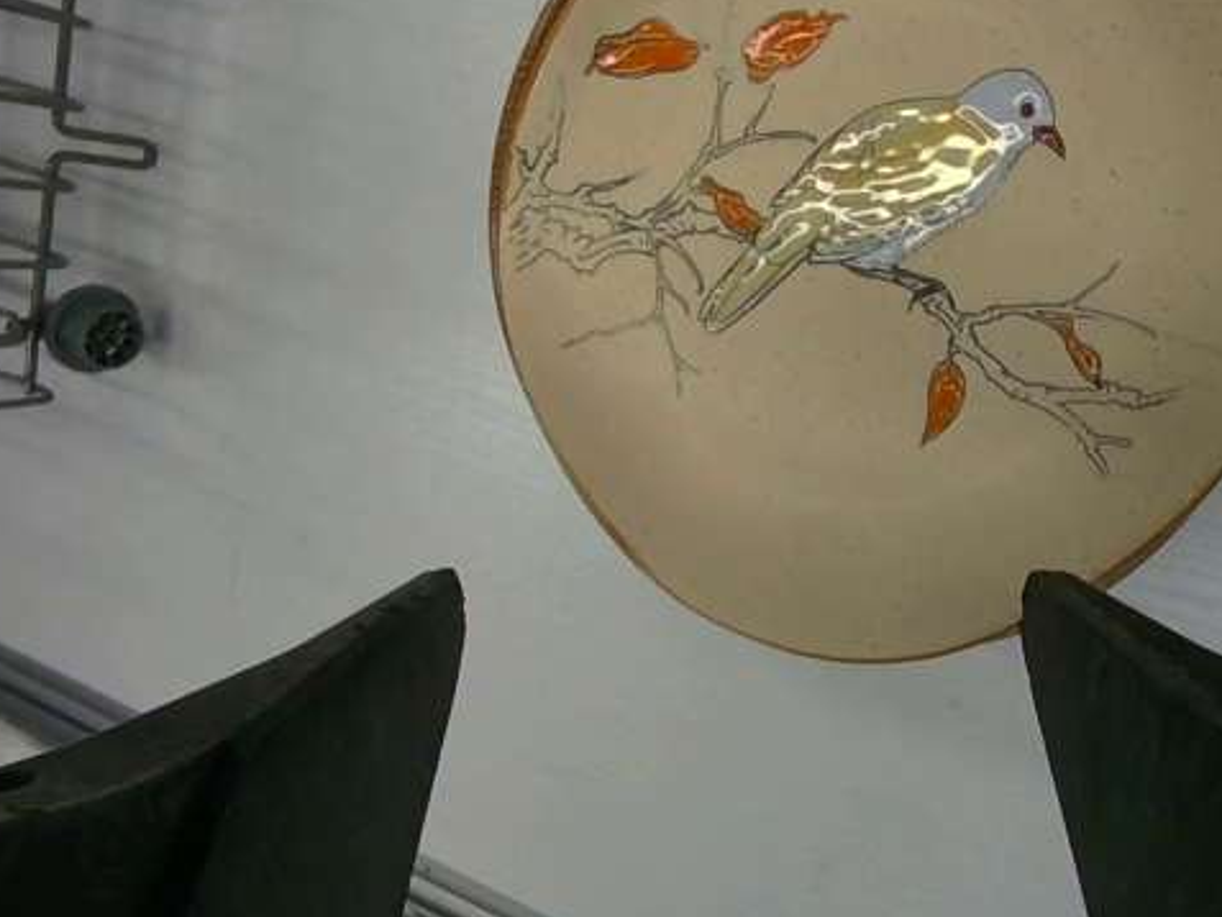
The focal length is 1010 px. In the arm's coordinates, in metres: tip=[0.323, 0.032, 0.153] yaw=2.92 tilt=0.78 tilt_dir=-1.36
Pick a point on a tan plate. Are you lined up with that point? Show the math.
Tan plate: pixel (859, 37)
Going straight down, the gripper lands at: (903, 476)
Offset right in the image ≈ -0.015 m
Offset up in the image ≈ 0.105 m
Image right, in the arm's axes = (cos(yaw), sin(yaw)) = (cos(2.92), sin(2.92)) = (-0.976, 0.220)
Image up, in the arm's axes = (-sin(yaw), cos(yaw)) = (-0.220, -0.976)
Move = offset right × image right + offset up × image up = -0.015 × (-0.976, 0.220) + 0.105 × (-0.220, -0.976) = (-0.008, -0.106) m
Goal = tip + move = (0.323, 0.032) + (-0.008, -0.106) = (0.315, -0.074) m
Distance to move = √((-0.008)² + (-0.106)²) = 0.106 m
Lined up (within 0.02 m)? 0.106 ≥ 0.02, so no
